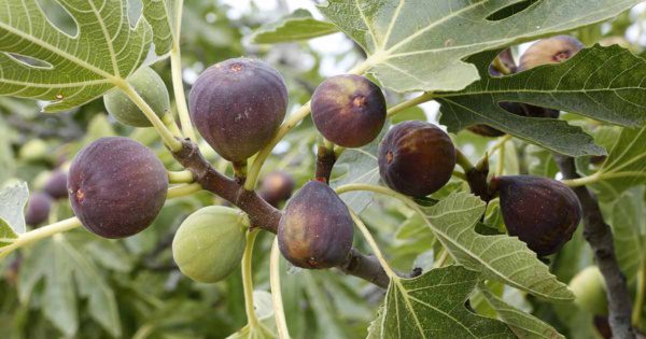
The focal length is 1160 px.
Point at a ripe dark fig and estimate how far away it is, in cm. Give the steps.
Position in the image: (238, 107)
Edges: (220, 154), (257, 60)
Apparent span = sqrt((257 - 220)**2 + (154 - 60)**2) = 101 px
Physical span ~ 4.8 cm
Depth = focal length * physical span / apparent span = 1160 * 4.8 / 101 = 55.1 cm
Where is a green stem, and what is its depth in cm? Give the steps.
Position in the image: (249, 279)
Edges: (248, 231), (251, 327)
Apparent span = sqrt((251 - 248)**2 + (327 - 231)**2) = 96 px
Physical span ~ 5.1 cm
Depth = focal length * physical span / apparent span = 1160 * 5.1 / 96 = 61.6 cm
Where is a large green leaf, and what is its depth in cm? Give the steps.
Position in the image: (491, 249)
Edges: (431, 207), (571, 299)
Apparent span = sqrt((571 - 431)**2 + (299 - 207)**2) = 168 px
Physical span ~ 8.1 cm
Depth = focal length * physical span / apparent span = 1160 * 8.1 / 168 = 55.9 cm
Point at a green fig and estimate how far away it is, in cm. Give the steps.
Position in the image: (210, 243)
Edges: (184, 274), (237, 210)
Apparent span = sqrt((237 - 184)**2 + (274 - 210)**2) = 83 px
Physical span ~ 4.2 cm
Depth = focal length * physical span / apparent span = 1160 * 4.2 / 83 = 58.7 cm
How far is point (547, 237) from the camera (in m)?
0.58
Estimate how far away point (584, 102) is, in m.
0.56
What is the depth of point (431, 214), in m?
0.59
